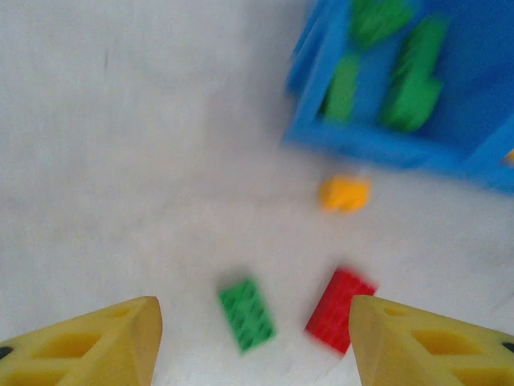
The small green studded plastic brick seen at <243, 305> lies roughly 15.6 cm from the fingertips.
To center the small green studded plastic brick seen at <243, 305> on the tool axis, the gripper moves 0.7 cm left and 11.0 cm down.
